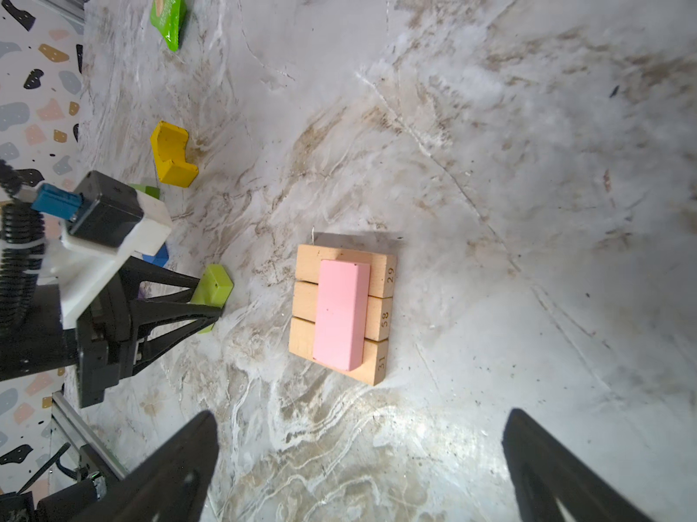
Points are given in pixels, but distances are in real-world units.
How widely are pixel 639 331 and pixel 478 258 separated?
0.235ft

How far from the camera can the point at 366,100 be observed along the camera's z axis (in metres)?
0.203

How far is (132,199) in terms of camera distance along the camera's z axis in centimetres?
19.2

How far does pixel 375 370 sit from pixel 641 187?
155 mm

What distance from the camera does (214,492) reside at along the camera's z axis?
29.6 cm

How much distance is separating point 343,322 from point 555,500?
0.116 metres

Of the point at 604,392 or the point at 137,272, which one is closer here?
the point at 604,392

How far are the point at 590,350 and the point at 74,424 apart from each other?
0.766 m

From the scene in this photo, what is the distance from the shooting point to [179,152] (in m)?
0.340

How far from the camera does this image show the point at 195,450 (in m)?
0.083

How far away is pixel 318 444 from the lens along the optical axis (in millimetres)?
221

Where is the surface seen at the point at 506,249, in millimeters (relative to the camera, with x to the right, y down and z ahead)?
(83, -6, 150)

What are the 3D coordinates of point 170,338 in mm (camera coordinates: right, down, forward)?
(-155, 64, 265)

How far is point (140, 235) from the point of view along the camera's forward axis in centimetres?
19.5

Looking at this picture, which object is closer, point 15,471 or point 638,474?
point 638,474

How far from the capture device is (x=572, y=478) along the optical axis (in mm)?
64

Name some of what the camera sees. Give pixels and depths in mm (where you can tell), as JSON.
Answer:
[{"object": "yellow notched arch", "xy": [170, 155], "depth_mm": 331}, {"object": "pink bar", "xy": [340, 312], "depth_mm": 175}, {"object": "blue cube", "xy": [157, 257]}]
